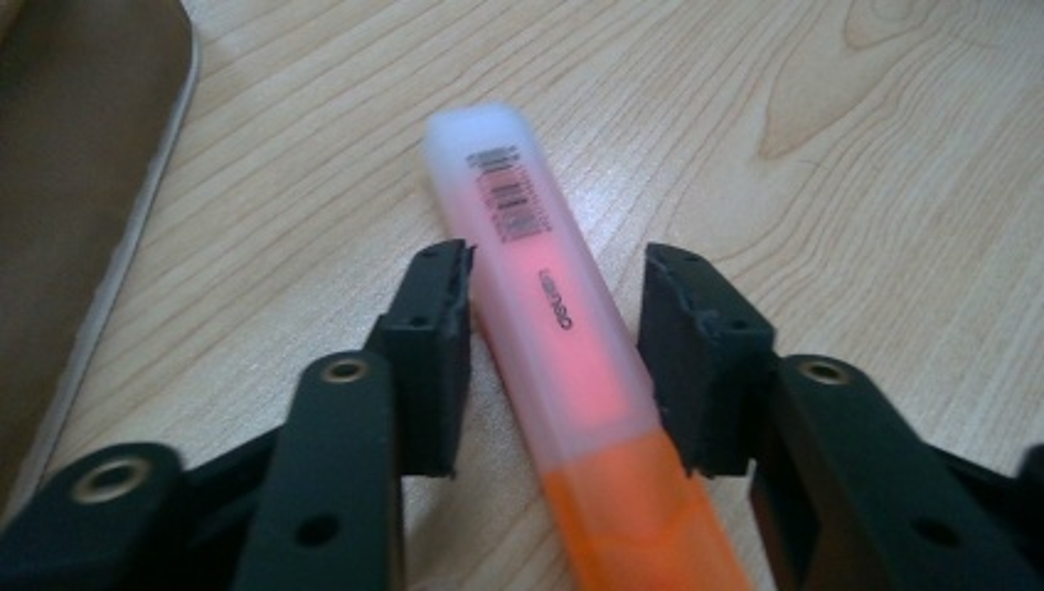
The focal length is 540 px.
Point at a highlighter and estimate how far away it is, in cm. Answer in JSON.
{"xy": [643, 535], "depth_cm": 7.7}
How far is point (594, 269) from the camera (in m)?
0.105
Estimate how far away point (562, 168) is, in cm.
13.3
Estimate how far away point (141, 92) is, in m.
0.120
